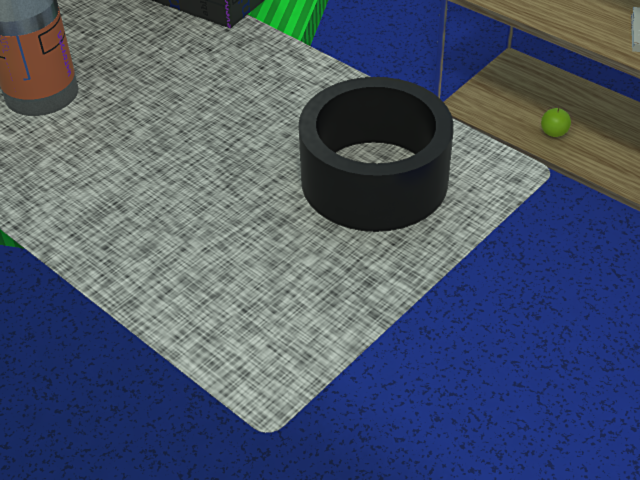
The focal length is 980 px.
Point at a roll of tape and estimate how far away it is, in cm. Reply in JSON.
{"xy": [375, 122], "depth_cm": 66.6}
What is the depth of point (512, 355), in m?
1.719
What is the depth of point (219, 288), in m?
0.589
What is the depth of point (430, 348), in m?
1.734
